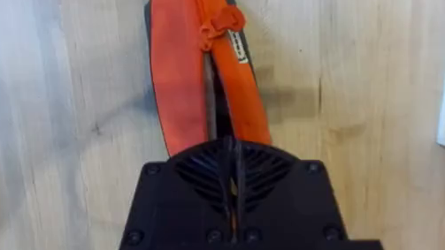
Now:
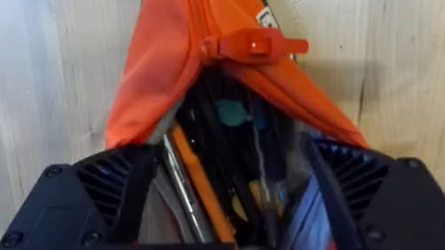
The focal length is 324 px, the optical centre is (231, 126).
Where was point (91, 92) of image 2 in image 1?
[97, 96]
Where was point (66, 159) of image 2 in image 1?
[76, 157]
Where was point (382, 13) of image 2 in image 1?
[330, 23]
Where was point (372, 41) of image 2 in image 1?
[324, 44]
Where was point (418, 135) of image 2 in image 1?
[366, 117]
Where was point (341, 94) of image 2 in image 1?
[303, 88]
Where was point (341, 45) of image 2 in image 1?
[300, 49]
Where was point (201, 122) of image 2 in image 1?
moved
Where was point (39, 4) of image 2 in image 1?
[50, 24]
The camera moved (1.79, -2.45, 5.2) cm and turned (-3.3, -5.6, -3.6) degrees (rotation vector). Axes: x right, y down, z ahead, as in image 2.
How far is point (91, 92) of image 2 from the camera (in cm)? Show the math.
Match in image 1: (97, 96)
Lens distortion: small
Corrected for the turn = (97, 96) rotated by (3.3, 5.6, 3.6) degrees = (135, 71)
Shift in x = 135 − 91 = 44 px
Pixels from centre = 135 − 231 = -96 px
Depth = (focal length × move right − pixels from centre × move ahead) / shift = (324 × 1.79 − (-96) × 5.2) / 44 = (579.96 − (-499.2)) / 44 = 1079.16 / 44 = 24.5 cm
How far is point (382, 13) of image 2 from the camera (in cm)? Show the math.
Match in image 1: (330, 23)
Lens distortion: small
Corrected for the turn = (330, 23) rotated by (3.3, 5.6, 3.6) degrees = (376, 6)
Shift in y = 6 − 13 = -7 px, too small to triangulate
Estimated depth ≈ 23.4 cm
